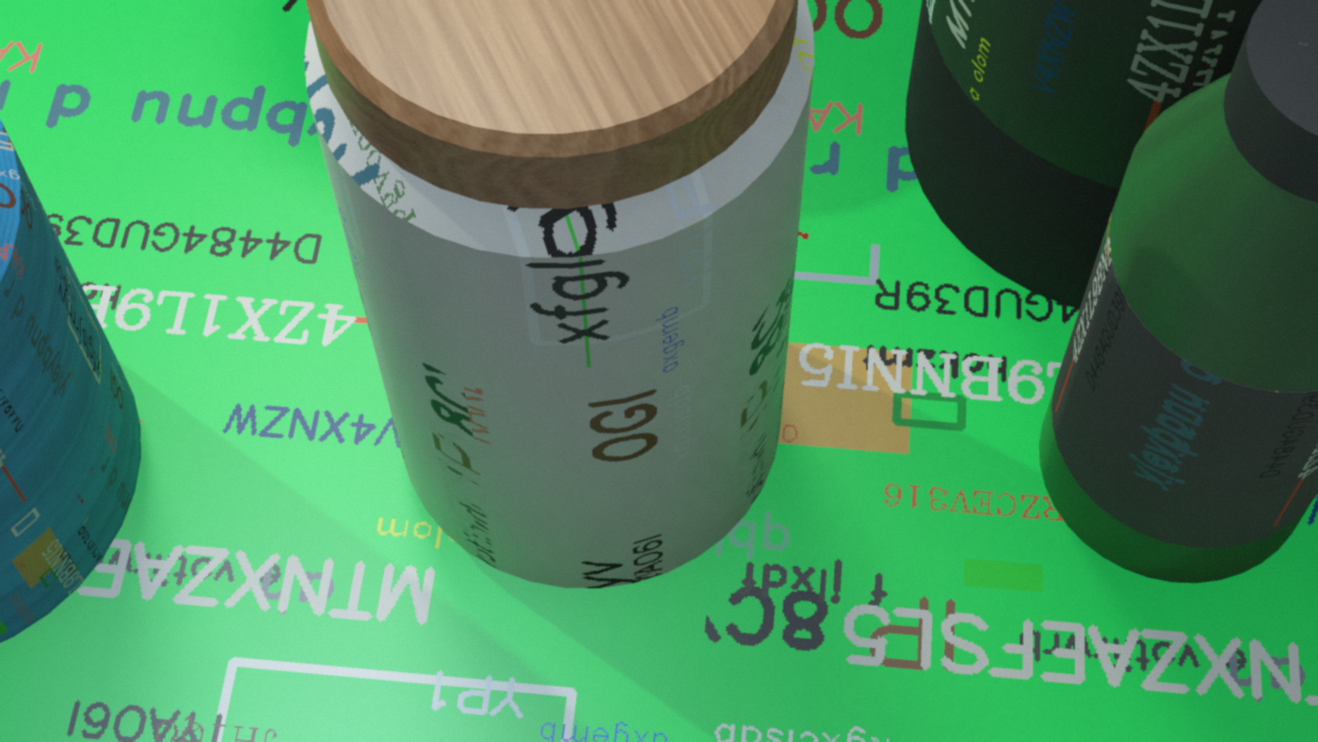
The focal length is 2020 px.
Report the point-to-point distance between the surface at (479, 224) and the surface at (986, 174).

~5.5 inches

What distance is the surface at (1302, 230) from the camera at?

~10.8 inches

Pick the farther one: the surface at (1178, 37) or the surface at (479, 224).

the surface at (1178, 37)

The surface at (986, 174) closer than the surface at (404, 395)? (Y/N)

N

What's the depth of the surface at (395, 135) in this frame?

~9.8 inches

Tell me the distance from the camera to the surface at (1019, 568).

~14.0 inches

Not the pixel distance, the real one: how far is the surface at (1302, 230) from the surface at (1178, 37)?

~2.0 inches

